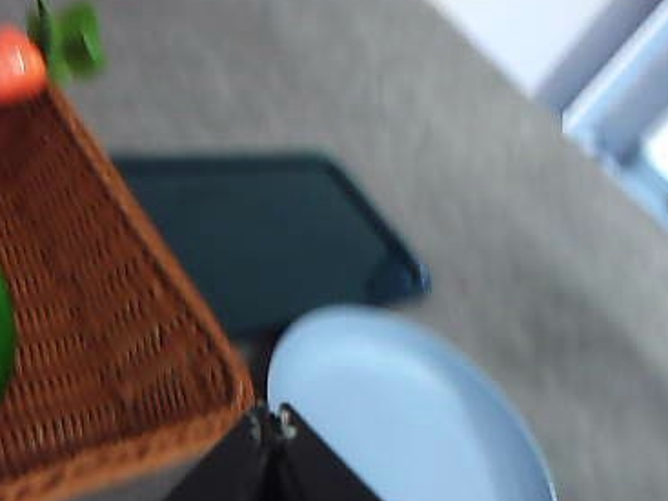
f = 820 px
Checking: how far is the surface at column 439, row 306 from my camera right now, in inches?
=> roughly 25.4 inches
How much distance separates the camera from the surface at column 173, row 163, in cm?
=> roughly 58.5 centimeters
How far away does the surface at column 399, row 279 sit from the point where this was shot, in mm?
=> roughly 635 millimeters
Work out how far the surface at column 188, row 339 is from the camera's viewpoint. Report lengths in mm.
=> roughly 403 millimeters
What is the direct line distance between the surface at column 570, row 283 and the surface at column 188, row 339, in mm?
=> roughly 484 millimeters
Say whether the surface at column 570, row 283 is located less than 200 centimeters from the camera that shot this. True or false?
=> true
